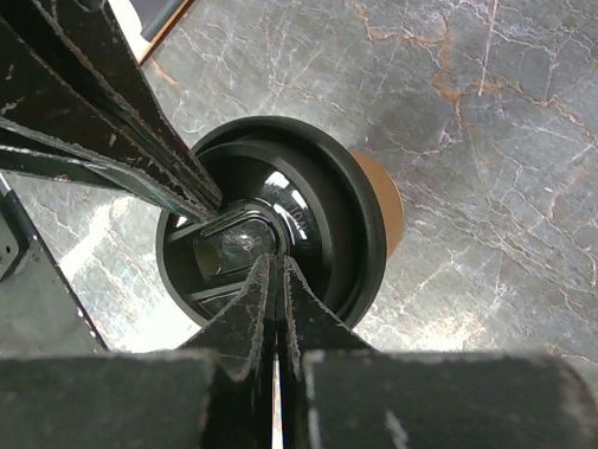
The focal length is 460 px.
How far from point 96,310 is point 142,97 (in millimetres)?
280

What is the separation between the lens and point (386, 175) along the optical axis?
23.0 centimetres

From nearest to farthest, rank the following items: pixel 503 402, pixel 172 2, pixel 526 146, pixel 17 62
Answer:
pixel 503 402, pixel 17 62, pixel 526 146, pixel 172 2

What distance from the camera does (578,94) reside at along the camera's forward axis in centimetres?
19.6

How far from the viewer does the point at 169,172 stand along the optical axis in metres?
0.132

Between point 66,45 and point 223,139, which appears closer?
point 66,45

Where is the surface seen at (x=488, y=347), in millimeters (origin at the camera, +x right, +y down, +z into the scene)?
(91, 59, 227)

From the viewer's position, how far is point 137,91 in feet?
0.374

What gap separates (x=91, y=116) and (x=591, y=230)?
0.201 m

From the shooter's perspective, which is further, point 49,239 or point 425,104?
point 49,239

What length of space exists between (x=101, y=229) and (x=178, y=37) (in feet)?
0.490

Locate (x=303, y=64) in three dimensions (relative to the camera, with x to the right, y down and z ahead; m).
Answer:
(0.003, -0.087, 0.248)

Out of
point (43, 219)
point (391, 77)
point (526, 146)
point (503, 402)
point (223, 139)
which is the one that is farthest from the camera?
point (43, 219)

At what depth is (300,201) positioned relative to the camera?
0.146 m

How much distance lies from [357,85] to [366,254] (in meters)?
0.120

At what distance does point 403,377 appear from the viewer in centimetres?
3.4

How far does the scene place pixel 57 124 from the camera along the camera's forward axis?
9.8 cm

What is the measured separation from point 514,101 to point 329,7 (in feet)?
0.341

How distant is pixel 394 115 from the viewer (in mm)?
231

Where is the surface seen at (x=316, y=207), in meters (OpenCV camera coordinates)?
(0.005, -0.005, 0.142)

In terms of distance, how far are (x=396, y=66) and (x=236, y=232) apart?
0.411 ft

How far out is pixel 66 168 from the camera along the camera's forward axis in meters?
0.137
